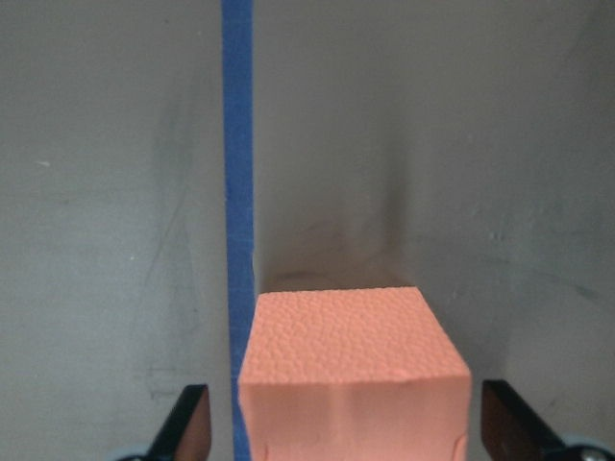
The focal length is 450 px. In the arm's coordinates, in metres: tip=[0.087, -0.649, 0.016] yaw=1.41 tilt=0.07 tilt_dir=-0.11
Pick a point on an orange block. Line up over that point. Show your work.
Orange block: at (353, 375)
Going straight down, the gripper lands at: (339, 370)
Offset right in the picture ≈ 0.000 m
Offset up in the picture ≈ 0.028 m
Picture right, in the arm's axes = (cos(yaw), sin(yaw)) = (cos(1.41), sin(1.41)) = (0.160, 0.987)
Picture up, in the arm's axes = (-sin(yaw), cos(yaw)) = (-0.987, 0.160)
Move = offset right · picture right + offset up · picture up = 0.000 · (0.160, 0.987) + 0.028 · (-0.987, 0.160) = (-0.028, 0.004) m
Target = tip + move = (0.087, -0.649) + (-0.028, 0.004) = (0.059, -0.645) m
Distance to move = √((-0.028)² + 0.004²) = 0.028 m
Already lined up (within 0.02 m)? 0.028 ≥ 0.02, so no
